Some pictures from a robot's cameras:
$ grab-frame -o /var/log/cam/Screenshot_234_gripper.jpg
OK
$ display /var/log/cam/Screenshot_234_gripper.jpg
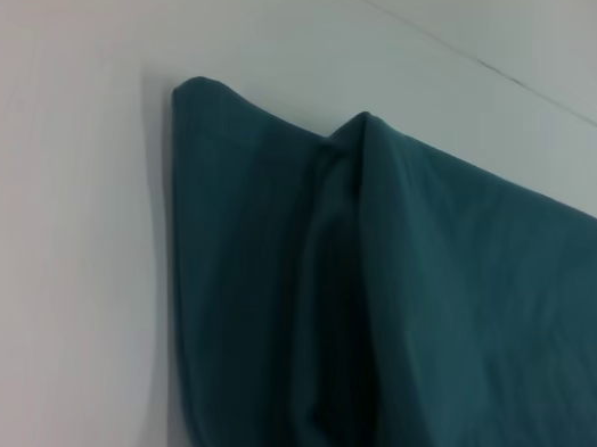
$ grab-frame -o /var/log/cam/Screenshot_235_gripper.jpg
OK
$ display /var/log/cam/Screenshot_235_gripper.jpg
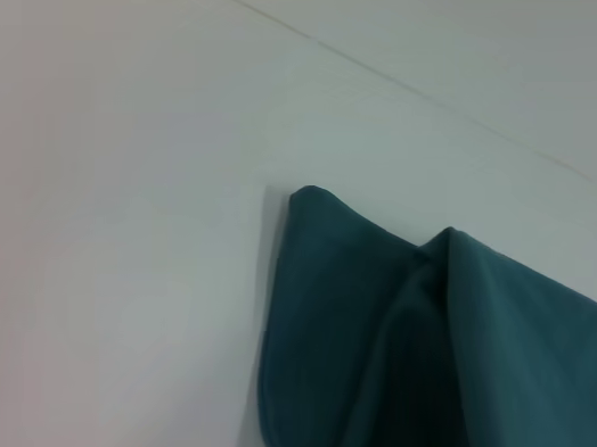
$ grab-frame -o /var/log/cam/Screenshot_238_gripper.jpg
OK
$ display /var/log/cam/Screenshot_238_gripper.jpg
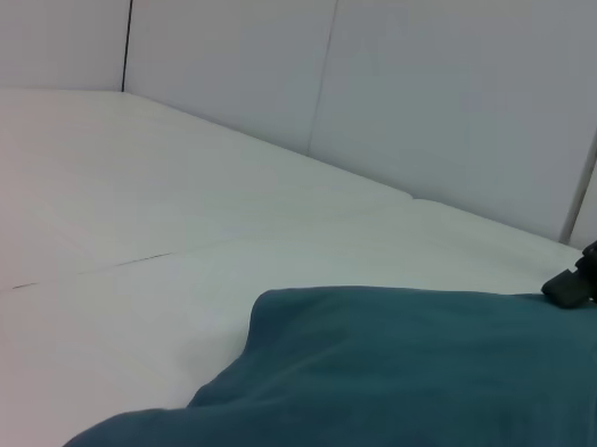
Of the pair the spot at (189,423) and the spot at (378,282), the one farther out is the spot at (378,282).
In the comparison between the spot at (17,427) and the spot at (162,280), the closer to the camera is the spot at (17,427).
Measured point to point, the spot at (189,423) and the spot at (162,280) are 24 cm apart.
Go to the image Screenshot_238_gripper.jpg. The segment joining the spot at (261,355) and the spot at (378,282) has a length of 24 cm.
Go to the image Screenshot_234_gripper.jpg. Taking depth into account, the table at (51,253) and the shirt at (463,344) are 15 cm apart.
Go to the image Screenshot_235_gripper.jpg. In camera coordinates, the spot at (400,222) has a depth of 35 cm.
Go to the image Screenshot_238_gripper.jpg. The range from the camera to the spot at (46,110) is 94 cm.
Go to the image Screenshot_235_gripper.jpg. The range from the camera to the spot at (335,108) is 38 cm.
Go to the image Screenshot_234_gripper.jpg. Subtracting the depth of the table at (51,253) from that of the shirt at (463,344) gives 5 cm.
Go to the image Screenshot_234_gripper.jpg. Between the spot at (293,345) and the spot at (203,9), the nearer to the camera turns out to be the spot at (293,345).
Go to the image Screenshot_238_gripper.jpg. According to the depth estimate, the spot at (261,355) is 36 cm from the camera.
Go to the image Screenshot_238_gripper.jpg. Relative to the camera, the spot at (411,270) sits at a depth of 63 cm.
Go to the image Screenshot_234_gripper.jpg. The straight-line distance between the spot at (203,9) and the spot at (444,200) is 13 cm.
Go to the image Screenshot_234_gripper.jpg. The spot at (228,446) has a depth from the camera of 20 cm.
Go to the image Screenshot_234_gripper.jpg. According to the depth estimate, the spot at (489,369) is 26 cm from the camera.
